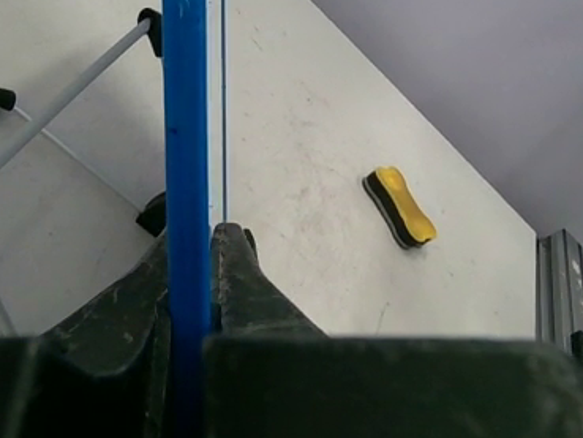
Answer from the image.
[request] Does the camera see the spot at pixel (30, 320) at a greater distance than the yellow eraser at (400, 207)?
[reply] Nope
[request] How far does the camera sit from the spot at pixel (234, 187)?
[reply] 0.418 m
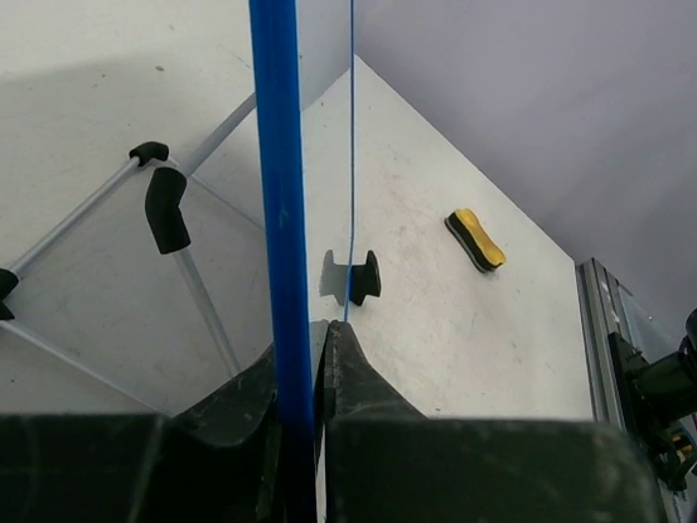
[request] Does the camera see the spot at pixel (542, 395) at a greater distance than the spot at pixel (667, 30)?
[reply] Nope
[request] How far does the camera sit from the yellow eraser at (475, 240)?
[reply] 0.511 m
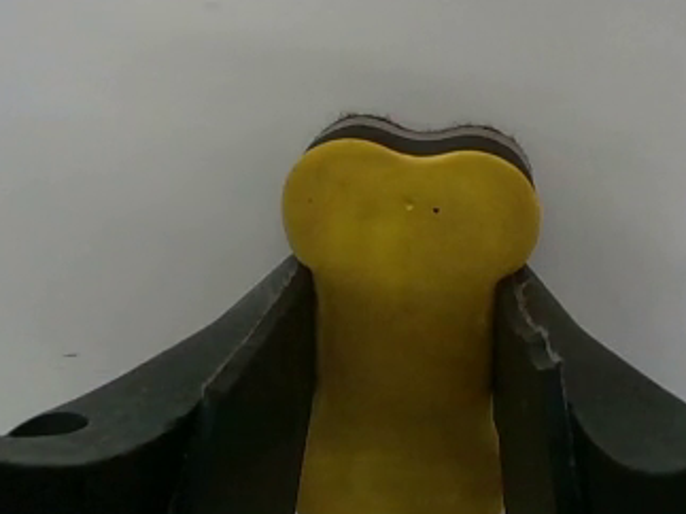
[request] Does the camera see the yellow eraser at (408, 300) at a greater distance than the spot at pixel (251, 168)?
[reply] Nope
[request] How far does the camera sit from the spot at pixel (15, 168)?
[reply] 0.160 m
